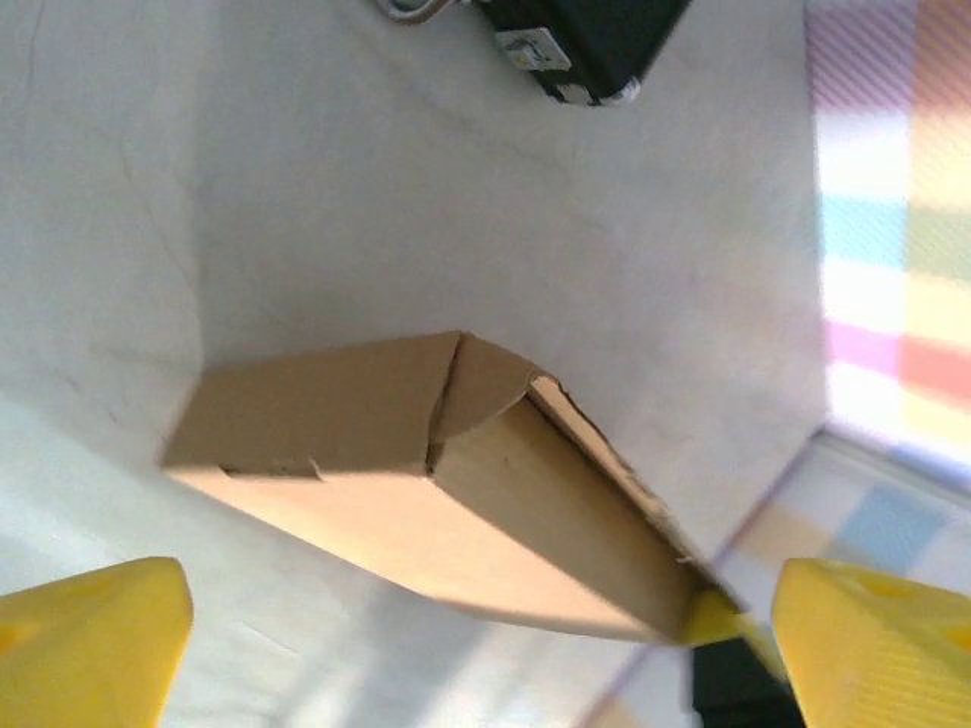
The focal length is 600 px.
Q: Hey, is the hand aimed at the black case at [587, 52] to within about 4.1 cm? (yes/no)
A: no
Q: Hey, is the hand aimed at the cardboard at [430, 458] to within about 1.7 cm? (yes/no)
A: no
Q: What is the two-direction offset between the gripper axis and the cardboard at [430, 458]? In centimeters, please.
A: left by 1.5 cm, then down by 3.5 cm
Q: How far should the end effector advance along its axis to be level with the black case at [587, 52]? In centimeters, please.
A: 25.6 cm
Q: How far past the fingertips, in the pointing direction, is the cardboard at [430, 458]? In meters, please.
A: 0.087 m
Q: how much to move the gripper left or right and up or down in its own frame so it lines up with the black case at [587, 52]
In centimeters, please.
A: right by 5.4 cm, then up by 8.3 cm
